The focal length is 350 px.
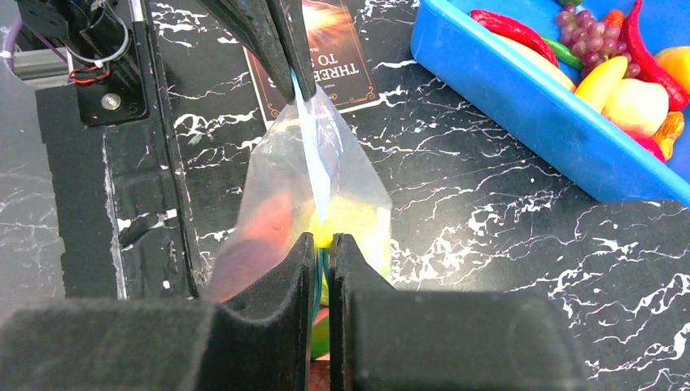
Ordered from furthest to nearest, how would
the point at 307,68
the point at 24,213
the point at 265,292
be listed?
1. the point at 24,213
2. the point at 307,68
3. the point at 265,292

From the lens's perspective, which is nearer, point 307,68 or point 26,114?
point 307,68

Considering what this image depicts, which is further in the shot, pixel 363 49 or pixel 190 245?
pixel 363 49

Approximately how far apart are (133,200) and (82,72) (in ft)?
0.527

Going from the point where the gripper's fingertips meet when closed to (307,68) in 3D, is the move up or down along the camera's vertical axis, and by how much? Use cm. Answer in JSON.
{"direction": "up", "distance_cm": 7.5}

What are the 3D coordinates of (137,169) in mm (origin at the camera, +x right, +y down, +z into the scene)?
(-231, -32, 388)

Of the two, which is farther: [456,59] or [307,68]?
[456,59]

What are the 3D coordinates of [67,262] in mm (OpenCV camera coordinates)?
(-285, 65, 358)

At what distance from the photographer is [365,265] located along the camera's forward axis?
0.105 m

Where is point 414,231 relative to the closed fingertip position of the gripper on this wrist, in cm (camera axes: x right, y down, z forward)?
(8.9, 2.1, 26.6)

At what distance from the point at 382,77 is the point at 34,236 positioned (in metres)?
0.426

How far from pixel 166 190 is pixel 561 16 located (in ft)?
1.870

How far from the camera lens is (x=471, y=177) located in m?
0.439

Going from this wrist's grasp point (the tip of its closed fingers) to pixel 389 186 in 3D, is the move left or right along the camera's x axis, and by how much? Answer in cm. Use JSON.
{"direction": "right", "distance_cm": 6.1}

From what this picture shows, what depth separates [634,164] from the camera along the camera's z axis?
0.338 m

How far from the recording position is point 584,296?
42.8 cm

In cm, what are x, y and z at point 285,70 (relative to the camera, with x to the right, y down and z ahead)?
(-2.6, -5.5, 15.0)

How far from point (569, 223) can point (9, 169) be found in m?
0.649

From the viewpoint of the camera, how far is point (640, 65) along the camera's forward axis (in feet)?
1.471

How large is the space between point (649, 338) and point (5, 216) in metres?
0.742

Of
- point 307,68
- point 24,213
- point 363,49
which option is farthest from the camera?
point 363,49

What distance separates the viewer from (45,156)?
1.236 ft

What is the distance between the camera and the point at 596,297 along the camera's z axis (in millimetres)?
429

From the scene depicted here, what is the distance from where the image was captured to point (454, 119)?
1.487ft

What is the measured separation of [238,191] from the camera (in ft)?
1.305

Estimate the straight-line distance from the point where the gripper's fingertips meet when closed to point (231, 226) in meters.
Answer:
0.266

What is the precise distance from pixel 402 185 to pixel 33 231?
39.8cm
